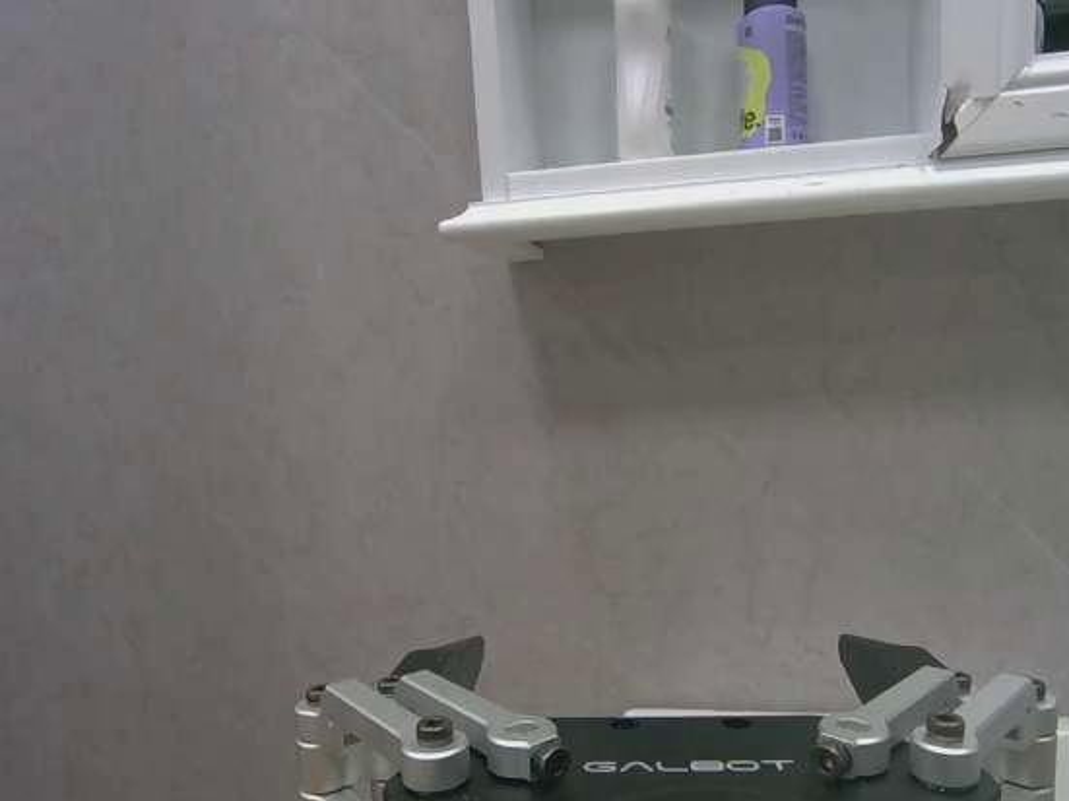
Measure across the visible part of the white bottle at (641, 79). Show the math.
Actual span ≈ 3.3 cm
Opposite edges: (617, 80), (669, 79)
Span in the image = √((669 − 617)² + (80 − 79)²) = 52 px
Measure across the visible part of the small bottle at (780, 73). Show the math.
Actual span ≈ 4.0 cm
Opposite edges: (744, 74), (807, 73)
Span in the image = √((807 − 744)² + (74 − 73)²) = 63 px
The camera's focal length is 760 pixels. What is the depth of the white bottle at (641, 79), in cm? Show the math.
Depth = focal length × actual span ÷ span in the image = 760 × 3.3 ÷ 52 = 48.2 cm
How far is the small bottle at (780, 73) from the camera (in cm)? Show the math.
Depth = focal length × actual span ÷ span in the image = 760 × 4.0 ÷ 63 = 48.3 cm
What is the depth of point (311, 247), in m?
0.606
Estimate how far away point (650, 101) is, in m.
0.479
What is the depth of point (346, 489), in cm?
63.5
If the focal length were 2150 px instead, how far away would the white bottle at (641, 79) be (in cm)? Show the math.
Depth = focal length × actual span ÷ span in the image = 2150 × 3.3 ÷ 52 = 136.4 cm
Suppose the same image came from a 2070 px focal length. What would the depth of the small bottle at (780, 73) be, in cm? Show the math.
Depth = focal length × actual span ÷ span in the image = 2070 × 4.0 ÷ 63 = 131.4 cm
